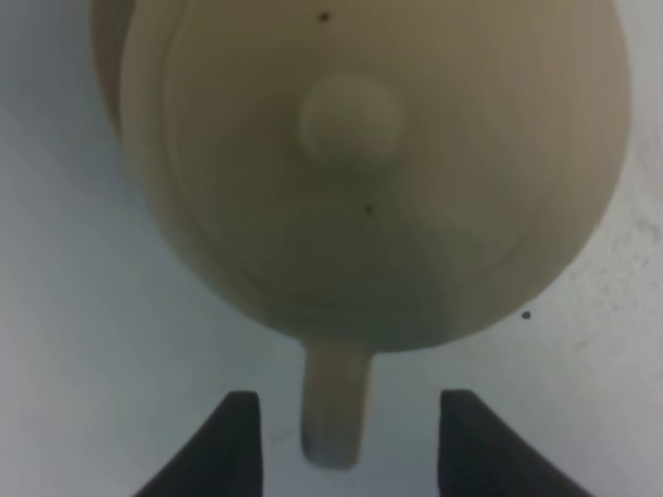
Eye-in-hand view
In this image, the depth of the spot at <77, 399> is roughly 19.5 cm.
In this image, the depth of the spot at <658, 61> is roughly 14.6 cm.
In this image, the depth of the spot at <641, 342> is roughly 17.3 cm.
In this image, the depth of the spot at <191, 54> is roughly 9.6 cm.
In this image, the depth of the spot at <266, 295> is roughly 10.7 cm.
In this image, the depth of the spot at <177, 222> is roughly 10.5 cm.
